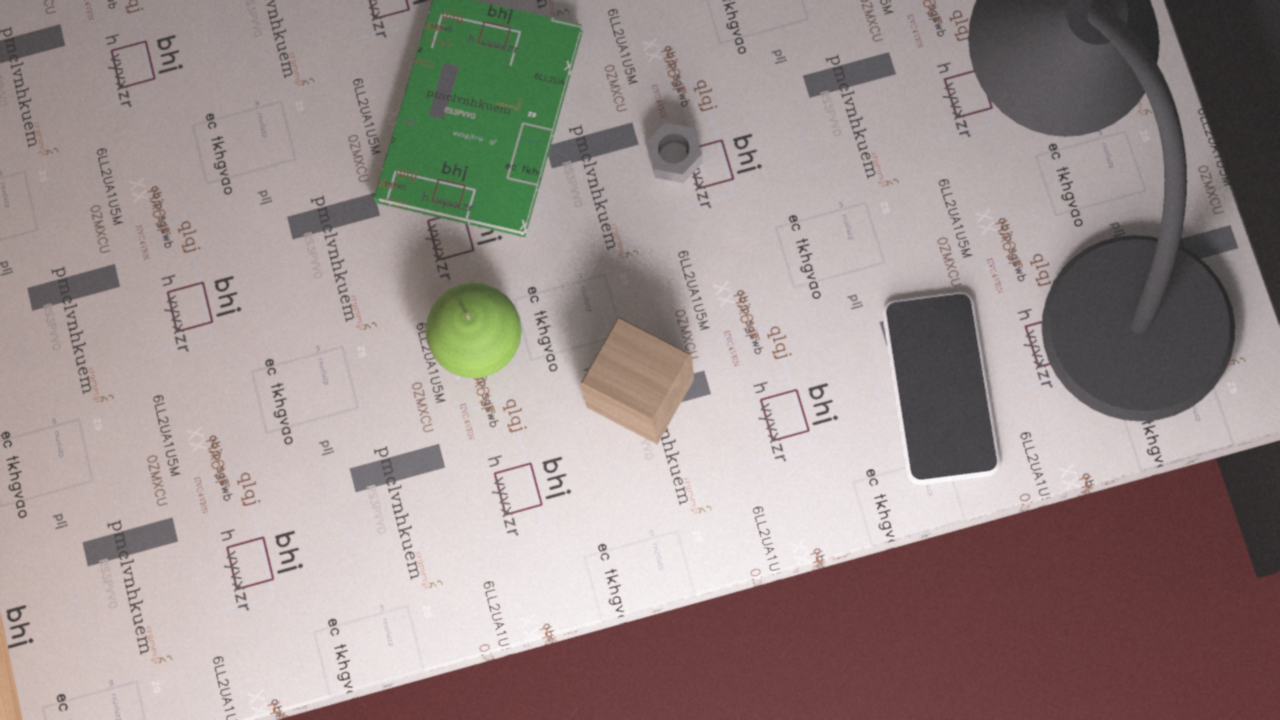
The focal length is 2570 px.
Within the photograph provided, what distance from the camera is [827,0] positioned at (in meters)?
2.01

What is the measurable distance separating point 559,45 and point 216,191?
0.949 ft

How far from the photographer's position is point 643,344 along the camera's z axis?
186.6 centimetres

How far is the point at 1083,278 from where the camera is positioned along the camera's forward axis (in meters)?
1.92

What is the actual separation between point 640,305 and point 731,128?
6.23 inches

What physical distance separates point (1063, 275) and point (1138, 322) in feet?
0.23

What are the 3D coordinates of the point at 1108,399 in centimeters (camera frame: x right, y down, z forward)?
(34.6, 2.9, 189.6)

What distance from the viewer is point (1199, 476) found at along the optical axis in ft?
8.64

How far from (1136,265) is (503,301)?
474 millimetres

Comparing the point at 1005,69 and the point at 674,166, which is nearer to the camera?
the point at 1005,69

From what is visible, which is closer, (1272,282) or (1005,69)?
(1005,69)

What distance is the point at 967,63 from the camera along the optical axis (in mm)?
1989

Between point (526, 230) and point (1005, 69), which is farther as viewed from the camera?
point (526, 230)

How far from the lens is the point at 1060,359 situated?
6.251 feet

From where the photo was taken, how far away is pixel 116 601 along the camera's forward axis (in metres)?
1.91

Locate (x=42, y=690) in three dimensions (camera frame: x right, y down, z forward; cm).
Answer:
(-44.1, 24.4, 189.5)

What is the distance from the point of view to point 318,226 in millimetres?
1979
